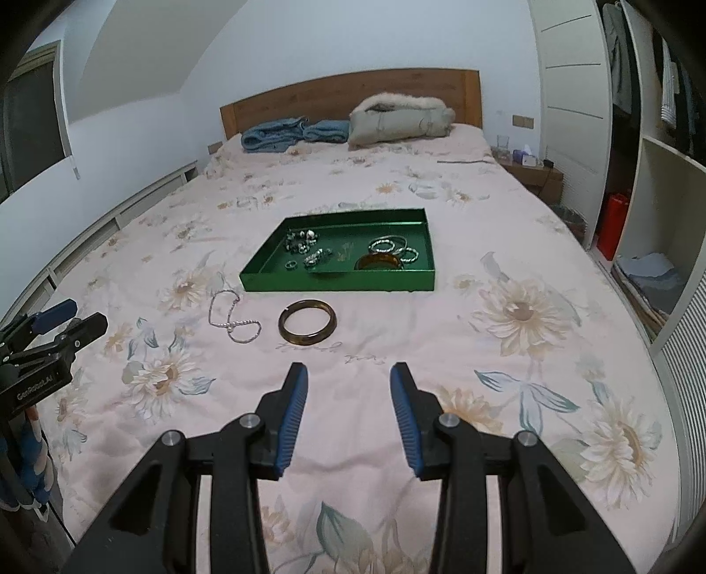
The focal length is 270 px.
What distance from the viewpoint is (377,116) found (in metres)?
1.124

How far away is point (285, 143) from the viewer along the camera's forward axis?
1.373m

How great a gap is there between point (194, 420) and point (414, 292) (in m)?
0.320

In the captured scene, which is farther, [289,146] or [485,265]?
[289,146]

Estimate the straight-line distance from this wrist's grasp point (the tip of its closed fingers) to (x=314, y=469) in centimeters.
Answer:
14.3

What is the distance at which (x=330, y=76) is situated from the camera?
4.369ft

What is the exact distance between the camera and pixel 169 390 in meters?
0.279

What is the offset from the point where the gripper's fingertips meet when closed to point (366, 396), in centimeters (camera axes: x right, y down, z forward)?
(1.6, 6.2, 12.8)

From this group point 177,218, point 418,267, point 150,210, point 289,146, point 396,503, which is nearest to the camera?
point 396,503

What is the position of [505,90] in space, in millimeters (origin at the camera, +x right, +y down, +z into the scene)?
(1005, -1333, 1149)

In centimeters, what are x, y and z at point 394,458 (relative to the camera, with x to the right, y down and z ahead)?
(3.8, 13.8, 20.1)

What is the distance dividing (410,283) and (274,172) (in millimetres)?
1019

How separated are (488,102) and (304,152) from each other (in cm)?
123.6

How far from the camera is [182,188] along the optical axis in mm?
1272

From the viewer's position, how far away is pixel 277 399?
9.0cm

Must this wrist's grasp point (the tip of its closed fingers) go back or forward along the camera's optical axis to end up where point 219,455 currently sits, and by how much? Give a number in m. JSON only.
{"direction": "back", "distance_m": 0.070}

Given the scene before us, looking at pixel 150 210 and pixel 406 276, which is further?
pixel 150 210

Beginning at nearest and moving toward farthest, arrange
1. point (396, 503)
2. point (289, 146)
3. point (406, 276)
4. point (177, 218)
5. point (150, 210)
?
1. point (396, 503)
2. point (406, 276)
3. point (177, 218)
4. point (150, 210)
5. point (289, 146)

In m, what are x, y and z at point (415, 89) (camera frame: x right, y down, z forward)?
(0.409, -1.286, 1.287)

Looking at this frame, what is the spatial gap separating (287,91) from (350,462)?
6.655 ft

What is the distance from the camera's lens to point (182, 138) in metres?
1.700

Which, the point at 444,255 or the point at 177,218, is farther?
the point at 177,218

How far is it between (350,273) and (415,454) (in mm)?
309

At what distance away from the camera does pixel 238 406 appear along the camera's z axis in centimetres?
26.3

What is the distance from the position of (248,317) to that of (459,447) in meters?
0.356

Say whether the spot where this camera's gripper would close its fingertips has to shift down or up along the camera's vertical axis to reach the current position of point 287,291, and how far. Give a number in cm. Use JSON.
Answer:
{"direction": "up", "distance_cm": 4.5}

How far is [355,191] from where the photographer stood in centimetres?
72.2
